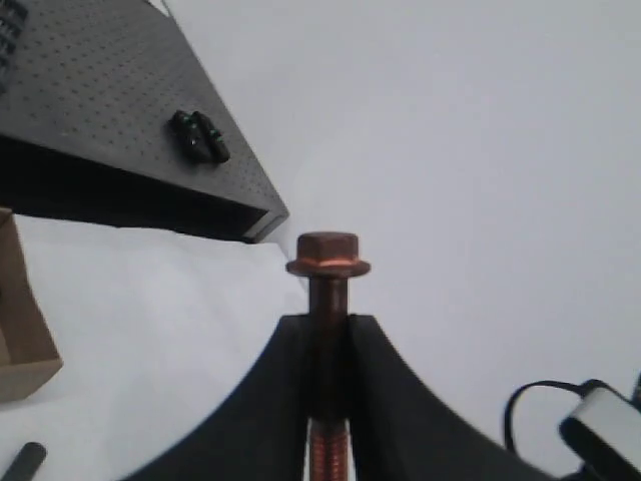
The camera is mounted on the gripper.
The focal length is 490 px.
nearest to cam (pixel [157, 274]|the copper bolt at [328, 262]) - The copper bolt at [328, 262].
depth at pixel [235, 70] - 103.8 cm.
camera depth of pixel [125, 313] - 52.2 cm.
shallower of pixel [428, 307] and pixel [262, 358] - Pixel [262, 358].
